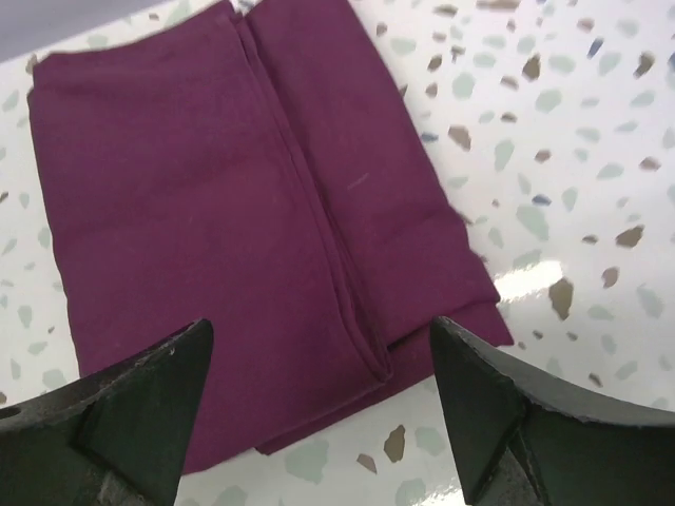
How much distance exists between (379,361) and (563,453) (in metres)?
0.122

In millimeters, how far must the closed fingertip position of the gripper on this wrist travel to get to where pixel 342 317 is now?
44

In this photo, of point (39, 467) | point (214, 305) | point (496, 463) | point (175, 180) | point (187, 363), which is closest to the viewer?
point (39, 467)

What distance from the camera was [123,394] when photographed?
0.084 metres

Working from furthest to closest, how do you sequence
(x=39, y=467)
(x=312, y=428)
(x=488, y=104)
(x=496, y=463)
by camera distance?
(x=488, y=104)
(x=312, y=428)
(x=496, y=463)
(x=39, y=467)

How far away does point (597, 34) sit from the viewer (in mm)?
290

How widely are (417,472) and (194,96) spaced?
0.268 m

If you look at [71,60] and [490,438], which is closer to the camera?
[490,438]

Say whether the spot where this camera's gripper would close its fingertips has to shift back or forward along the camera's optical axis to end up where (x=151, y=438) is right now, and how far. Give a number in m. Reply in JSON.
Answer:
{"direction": "back", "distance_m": 0.051}

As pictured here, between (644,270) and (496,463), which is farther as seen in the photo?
(644,270)

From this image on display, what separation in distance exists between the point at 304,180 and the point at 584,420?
207 mm

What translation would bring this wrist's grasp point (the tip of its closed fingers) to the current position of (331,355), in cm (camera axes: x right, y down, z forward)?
(0.2, 2.1, 4.1)

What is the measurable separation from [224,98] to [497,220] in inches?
7.54

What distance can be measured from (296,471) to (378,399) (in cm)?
7.6

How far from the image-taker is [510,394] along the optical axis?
81mm

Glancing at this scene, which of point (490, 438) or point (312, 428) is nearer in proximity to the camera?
point (490, 438)

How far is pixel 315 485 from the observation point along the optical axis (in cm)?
23.7

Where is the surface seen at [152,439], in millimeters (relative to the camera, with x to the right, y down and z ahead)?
(-46, 44, 97)

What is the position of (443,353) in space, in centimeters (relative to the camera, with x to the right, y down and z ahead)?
(3.1, 3.1, 13.0)

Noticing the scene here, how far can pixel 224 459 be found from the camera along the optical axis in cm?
20.0

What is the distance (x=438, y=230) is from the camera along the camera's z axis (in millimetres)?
232

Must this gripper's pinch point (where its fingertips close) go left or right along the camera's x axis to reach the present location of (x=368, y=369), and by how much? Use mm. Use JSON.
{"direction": "right", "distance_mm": 19}

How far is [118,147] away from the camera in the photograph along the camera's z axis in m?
0.262

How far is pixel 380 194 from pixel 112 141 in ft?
0.580

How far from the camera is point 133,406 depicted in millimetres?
88

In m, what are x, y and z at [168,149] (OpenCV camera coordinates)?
(-0.111, -0.068, 0.257)

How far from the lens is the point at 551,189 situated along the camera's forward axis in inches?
10.47
